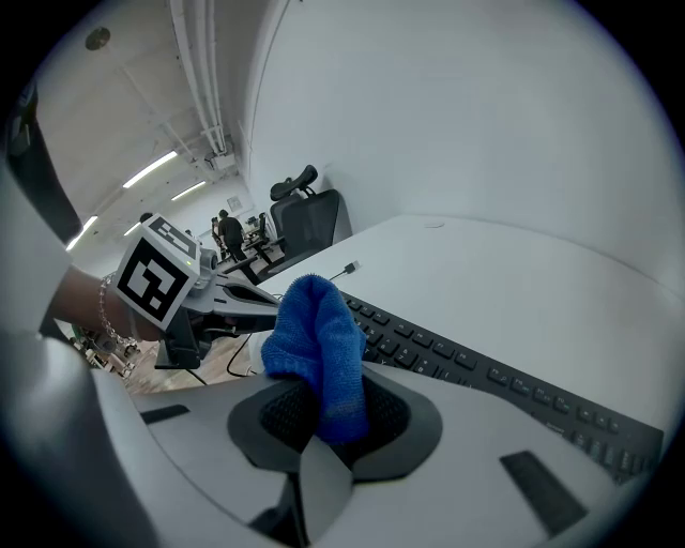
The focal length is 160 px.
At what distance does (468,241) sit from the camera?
284 mm

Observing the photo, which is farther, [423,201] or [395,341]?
[423,201]

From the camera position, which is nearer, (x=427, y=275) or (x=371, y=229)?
(x=427, y=275)

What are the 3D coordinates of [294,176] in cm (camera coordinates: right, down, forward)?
(-38.5, -88.3, 121.0)

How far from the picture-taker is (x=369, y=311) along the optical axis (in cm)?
18.1

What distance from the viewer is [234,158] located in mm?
2981

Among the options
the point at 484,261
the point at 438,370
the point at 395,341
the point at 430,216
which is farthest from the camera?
the point at 430,216

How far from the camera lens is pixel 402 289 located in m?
0.232

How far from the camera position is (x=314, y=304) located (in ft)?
0.332

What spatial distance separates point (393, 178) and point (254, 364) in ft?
2.214

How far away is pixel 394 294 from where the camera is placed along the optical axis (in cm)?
22.8

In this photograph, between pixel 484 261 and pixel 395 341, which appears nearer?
pixel 395 341

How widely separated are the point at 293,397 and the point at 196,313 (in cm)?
12.6

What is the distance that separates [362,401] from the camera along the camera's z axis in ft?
0.249

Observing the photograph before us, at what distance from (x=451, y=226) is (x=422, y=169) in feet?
0.698

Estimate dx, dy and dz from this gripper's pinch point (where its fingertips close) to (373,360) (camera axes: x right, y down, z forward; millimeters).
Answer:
(36, 17, 25)

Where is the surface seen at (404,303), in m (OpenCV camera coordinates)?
(0.086, 0.032, 0.208)

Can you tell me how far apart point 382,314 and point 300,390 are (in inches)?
4.81

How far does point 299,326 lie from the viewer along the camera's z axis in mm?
94

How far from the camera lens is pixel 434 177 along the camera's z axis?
1.314ft

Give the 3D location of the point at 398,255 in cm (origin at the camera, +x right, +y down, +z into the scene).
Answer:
(12.2, -5.2, 32.5)

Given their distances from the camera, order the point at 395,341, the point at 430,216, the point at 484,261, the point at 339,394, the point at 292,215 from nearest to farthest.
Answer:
the point at 339,394 → the point at 395,341 → the point at 484,261 → the point at 430,216 → the point at 292,215

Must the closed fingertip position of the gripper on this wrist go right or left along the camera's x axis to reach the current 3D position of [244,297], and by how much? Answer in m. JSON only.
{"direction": "left", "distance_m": 0.123}

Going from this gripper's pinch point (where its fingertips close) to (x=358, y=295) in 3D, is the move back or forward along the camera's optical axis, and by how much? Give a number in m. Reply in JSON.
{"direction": "forward", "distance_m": 0.147}

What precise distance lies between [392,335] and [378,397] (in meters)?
0.083

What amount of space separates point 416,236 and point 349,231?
2.090 feet

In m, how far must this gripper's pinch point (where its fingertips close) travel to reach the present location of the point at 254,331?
0.124
